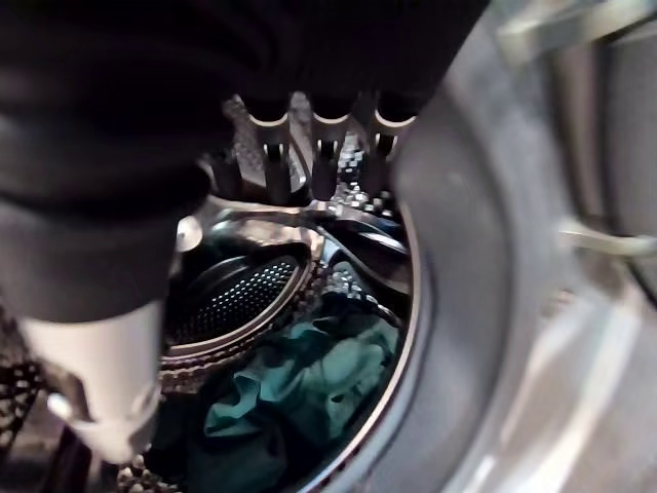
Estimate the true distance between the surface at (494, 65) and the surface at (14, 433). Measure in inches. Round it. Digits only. 11
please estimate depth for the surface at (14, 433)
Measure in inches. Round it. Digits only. 6
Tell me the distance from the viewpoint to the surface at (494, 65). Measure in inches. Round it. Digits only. 6
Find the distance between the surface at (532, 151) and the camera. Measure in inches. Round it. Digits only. 6
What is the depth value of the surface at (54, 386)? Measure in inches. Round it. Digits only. 3
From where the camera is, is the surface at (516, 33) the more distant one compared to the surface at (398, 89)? Yes
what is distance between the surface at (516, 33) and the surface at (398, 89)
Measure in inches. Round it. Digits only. 5
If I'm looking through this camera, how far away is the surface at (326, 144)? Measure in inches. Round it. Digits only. 5
